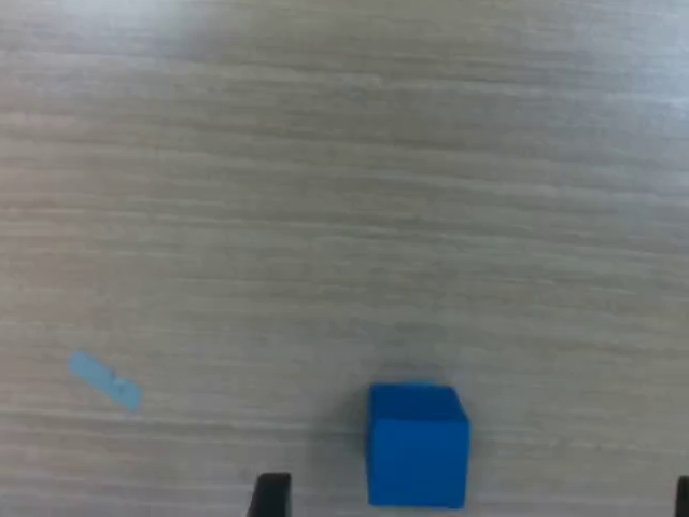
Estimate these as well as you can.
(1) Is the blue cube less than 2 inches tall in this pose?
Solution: Yes
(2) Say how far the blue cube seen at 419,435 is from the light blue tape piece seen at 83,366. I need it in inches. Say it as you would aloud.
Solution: Four inches
